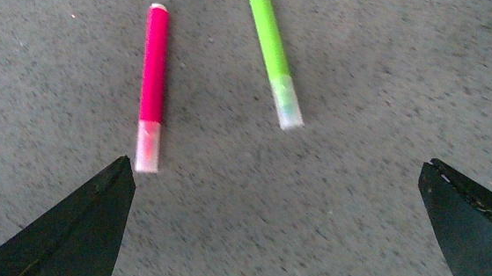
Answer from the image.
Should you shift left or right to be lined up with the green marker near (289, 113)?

right

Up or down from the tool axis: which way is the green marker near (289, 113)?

down

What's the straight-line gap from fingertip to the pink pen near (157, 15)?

about 21.2 cm

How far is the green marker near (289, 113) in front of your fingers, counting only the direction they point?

about 12.3 cm

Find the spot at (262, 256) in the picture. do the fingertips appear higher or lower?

higher

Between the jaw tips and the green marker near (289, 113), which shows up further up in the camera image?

the green marker near (289, 113)

